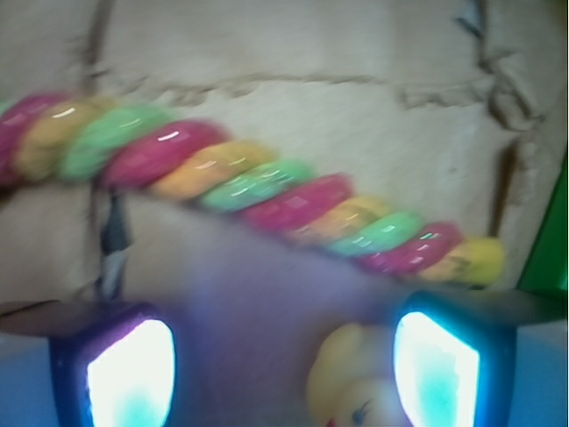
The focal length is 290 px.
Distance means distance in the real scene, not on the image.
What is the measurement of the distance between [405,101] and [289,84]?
0.033 m

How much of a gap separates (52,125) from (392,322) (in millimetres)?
101

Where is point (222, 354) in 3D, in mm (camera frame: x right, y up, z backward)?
(-13, -39, -82)

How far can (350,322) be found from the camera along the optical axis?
83 mm

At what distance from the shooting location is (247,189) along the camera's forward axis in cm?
6.7

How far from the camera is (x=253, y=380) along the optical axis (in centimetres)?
8.2

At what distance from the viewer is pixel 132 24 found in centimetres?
7.9

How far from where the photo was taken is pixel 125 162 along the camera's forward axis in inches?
2.61

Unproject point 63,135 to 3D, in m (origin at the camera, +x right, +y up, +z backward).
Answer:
(-0.048, 0.019, -0.065)

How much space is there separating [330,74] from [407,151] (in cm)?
3.1

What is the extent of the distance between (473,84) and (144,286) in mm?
110

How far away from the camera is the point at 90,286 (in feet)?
0.254

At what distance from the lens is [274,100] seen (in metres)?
0.081

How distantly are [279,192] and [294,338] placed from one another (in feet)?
0.140

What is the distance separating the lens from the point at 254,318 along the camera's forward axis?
8.2 cm

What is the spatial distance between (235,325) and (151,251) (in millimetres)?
31

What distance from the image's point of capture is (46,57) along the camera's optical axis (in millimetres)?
75

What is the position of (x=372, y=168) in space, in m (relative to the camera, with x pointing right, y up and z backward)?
(0.029, 0.014, -0.082)
